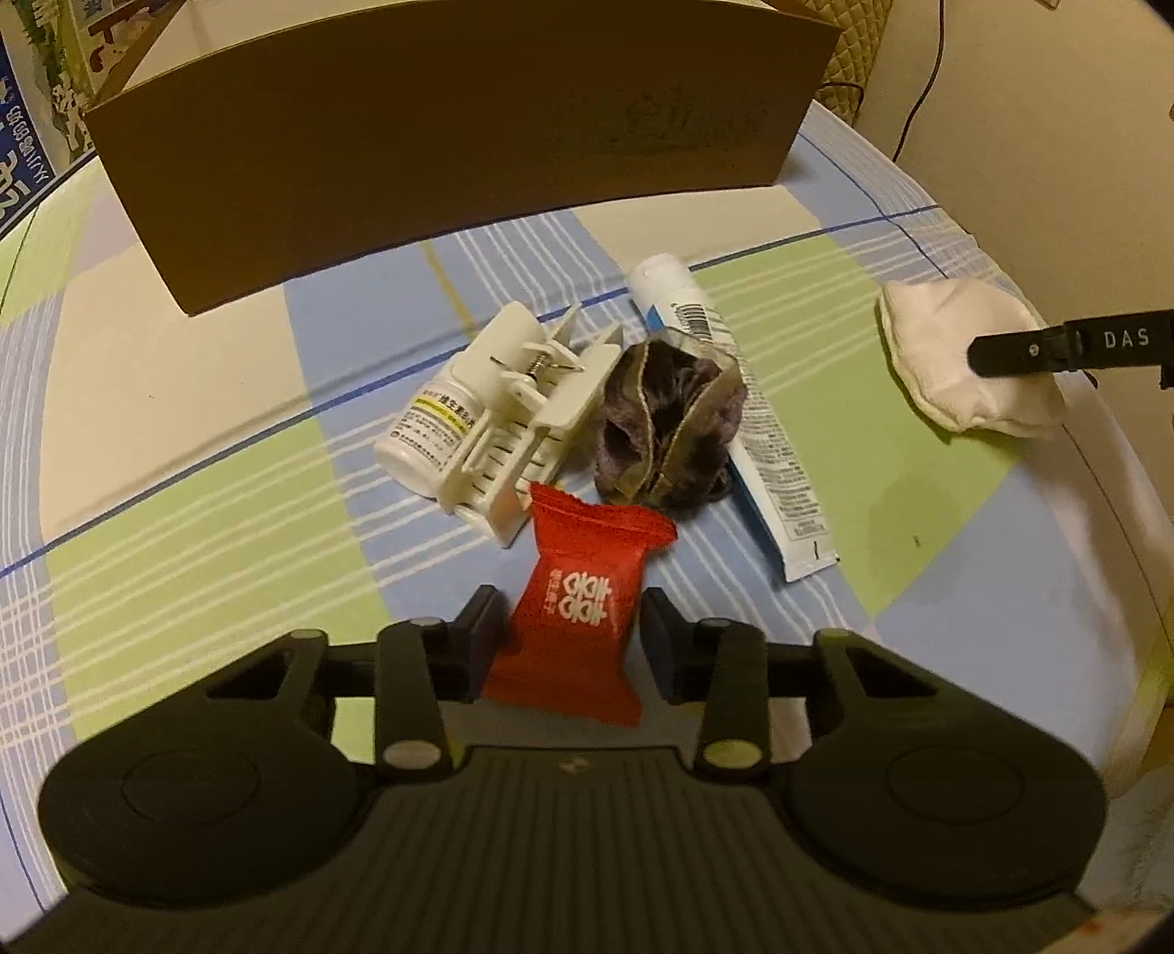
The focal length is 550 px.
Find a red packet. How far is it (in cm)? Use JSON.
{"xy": [560, 660], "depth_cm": 13.9}
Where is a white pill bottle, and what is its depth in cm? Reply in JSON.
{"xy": [446, 409], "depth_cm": 17.4}
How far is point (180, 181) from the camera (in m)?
0.148
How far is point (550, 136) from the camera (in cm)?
21.1
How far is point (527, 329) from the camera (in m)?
0.169
